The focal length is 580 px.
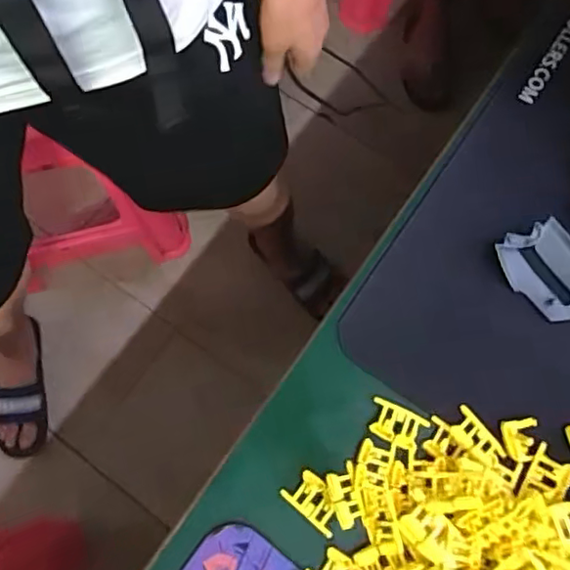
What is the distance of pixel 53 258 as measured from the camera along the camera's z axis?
109.5cm

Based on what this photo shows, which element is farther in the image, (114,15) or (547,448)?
(547,448)

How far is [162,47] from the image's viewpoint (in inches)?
15.45

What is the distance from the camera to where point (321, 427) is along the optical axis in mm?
448

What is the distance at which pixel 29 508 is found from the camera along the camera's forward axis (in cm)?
108.0

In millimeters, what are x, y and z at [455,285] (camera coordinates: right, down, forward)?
(142, -1, 494)

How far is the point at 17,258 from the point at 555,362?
56.8 cm

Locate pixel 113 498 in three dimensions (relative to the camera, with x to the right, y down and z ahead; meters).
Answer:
(-0.329, 0.404, 1.131)

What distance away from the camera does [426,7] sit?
53.29 inches

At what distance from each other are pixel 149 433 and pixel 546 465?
0.773 metres

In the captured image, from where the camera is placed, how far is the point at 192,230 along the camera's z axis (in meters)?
1.284

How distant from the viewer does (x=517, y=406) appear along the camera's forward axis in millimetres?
454

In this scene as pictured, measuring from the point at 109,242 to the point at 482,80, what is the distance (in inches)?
34.31

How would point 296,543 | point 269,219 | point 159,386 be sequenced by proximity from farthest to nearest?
point 159,386
point 269,219
point 296,543

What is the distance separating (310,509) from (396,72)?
4.043 ft

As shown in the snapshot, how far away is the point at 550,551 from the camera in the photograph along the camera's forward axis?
0.406 m

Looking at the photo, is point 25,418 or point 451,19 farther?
point 451,19

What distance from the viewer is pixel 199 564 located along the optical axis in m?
0.415

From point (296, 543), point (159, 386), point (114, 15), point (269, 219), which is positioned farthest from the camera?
point (159, 386)

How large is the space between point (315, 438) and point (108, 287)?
89.5cm

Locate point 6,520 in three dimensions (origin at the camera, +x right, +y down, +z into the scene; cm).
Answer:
(-50.1, 41.9, 105.8)

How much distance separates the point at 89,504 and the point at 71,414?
18.0 centimetres

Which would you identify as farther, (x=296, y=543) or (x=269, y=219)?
(x=269, y=219)
